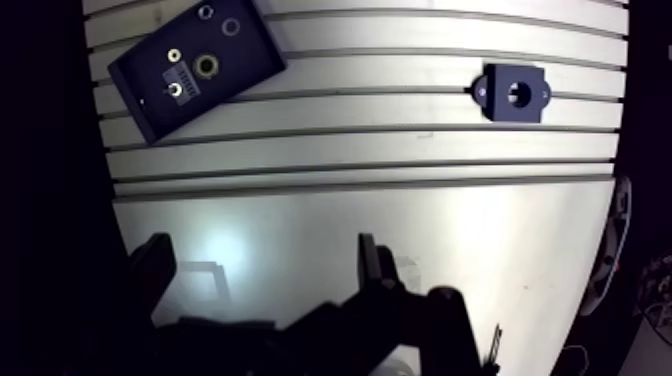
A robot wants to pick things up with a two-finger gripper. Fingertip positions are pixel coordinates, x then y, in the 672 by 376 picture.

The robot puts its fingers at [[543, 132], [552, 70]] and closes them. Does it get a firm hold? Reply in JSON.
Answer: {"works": false, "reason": "slips"}

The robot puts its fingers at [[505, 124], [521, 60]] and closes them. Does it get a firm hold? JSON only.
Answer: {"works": true}

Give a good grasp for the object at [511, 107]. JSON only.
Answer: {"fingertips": [[511, 125], [515, 59]]}

